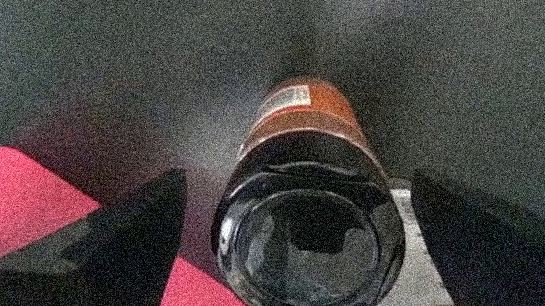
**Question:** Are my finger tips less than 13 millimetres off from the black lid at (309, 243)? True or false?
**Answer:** False.

